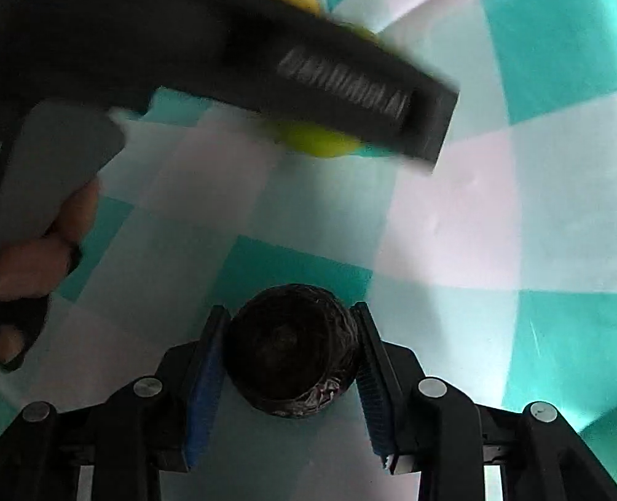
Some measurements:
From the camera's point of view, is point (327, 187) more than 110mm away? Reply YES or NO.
YES
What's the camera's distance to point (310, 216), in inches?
Depth: 6.1in.
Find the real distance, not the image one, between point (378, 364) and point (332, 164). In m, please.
It's about 0.100m.
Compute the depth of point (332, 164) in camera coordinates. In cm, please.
16.7cm.
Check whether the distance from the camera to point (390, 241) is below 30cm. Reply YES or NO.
YES
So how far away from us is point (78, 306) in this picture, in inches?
Close to 5.5in.
